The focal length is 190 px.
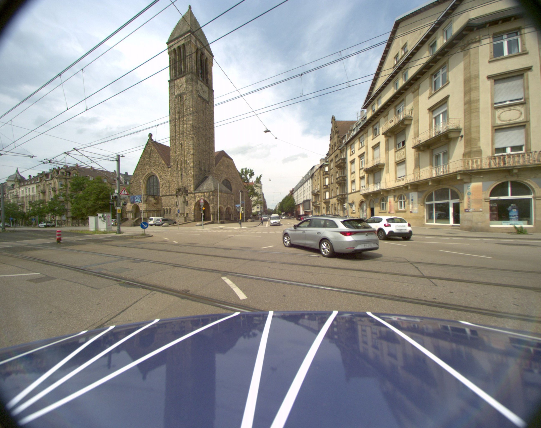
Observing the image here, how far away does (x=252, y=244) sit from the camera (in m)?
11.1

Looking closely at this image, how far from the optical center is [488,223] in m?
14.1

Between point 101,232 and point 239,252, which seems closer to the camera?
point 239,252

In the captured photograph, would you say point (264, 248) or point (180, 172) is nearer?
point (264, 248)

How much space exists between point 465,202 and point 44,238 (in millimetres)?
34895

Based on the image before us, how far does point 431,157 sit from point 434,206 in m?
4.70

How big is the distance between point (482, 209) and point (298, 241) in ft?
52.5

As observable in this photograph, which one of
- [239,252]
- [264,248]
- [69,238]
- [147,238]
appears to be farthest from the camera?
[69,238]

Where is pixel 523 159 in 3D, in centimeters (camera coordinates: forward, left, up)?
(1312, -1739, 391)

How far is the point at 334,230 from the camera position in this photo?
638cm

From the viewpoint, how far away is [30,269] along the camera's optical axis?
20.8 ft

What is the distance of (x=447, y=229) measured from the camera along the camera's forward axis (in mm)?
16502

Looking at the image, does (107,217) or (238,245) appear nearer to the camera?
(238,245)

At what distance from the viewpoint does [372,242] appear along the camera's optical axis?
549 cm

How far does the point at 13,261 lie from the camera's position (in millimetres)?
7616

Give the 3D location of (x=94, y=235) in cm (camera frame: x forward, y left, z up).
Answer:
(1795, 1675, -182)

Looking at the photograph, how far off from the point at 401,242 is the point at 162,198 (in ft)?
156

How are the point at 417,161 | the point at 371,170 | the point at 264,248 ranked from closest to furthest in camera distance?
the point at 264,248, the point at 417,161, the point at 371,170

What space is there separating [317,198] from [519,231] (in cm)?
4738

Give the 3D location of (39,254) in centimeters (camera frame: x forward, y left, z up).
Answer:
(918, 1122, -184)

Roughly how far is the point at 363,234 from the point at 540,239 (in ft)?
50.3

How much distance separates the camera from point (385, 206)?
25.9 m

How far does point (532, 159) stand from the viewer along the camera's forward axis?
42.8ft
